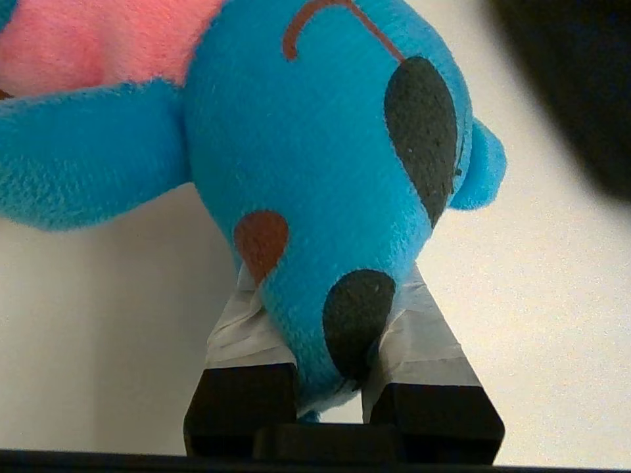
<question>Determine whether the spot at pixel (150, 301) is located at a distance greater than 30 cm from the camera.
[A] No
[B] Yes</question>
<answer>A</answer>
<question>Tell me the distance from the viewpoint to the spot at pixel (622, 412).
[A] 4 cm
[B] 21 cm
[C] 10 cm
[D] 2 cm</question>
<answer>B</answer>
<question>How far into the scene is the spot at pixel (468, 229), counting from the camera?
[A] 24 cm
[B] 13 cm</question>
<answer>A</answer>
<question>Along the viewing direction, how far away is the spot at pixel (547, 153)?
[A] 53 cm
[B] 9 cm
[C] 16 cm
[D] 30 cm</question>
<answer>D</answer>
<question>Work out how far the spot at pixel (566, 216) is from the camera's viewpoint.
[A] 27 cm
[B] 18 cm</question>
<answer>A</answer>
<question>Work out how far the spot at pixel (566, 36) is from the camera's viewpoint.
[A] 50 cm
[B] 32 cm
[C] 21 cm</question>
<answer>B</answer>
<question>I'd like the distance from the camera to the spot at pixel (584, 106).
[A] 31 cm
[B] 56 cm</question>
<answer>A</answer>
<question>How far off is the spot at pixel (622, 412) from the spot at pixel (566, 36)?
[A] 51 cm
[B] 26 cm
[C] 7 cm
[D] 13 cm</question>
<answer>B</answer>
